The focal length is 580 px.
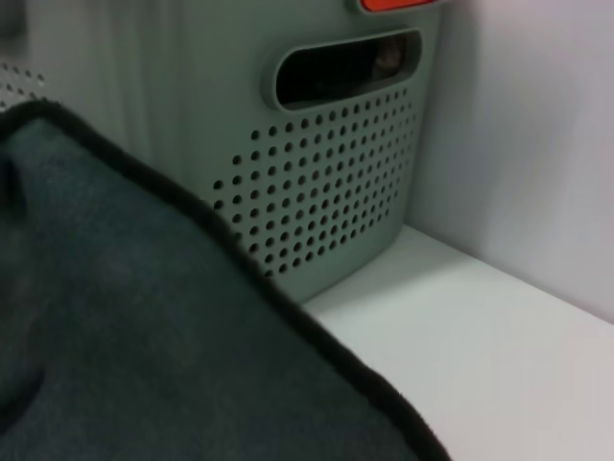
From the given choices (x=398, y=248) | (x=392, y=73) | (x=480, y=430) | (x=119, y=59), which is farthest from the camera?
(x=398, y=248)

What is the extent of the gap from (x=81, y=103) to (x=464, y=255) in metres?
0.284

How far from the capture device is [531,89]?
14.16 inches

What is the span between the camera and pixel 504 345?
33.6 centimetres

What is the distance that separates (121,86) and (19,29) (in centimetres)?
5.8

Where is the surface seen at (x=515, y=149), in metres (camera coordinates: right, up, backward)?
(0.131, 0.054, -0.379)

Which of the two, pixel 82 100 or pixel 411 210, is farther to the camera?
pixel 411 210

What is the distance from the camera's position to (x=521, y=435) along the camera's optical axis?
0.904 ft

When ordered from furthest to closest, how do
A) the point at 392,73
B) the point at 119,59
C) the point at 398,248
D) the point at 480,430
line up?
1. the point at 398,248
2. the point at 392,73
3. the point at 480,430
4. the point at 119,59

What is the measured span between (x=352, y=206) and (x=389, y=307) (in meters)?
0.069

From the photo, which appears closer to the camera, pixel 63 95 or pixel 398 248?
pixel 63 95

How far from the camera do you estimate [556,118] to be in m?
0.353

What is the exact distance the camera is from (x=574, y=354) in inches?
13.08

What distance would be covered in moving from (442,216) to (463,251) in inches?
1.19

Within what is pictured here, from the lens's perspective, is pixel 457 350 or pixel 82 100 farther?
pixel 457 350

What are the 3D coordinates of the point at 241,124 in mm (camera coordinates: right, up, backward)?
(-33, 49, -261)

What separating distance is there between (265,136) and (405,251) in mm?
192

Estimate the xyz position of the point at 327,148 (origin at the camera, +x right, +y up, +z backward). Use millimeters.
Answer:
(7, 45, -310)

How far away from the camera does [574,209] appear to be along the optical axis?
355mm

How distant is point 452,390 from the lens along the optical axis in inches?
11.83

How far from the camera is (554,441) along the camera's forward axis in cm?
27.4

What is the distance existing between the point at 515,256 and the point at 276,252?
0.586 ft

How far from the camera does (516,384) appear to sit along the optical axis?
1.006 ft
